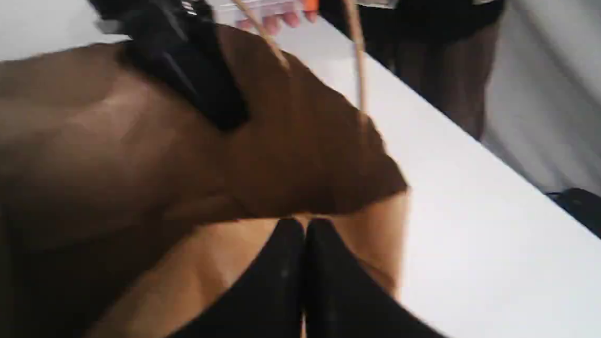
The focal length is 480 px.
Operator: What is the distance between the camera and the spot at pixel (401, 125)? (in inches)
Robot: ~23.5 inches
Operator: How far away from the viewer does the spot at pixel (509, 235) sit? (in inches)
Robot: ~19.9 inches
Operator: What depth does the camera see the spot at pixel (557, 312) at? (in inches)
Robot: ~18.0 inches
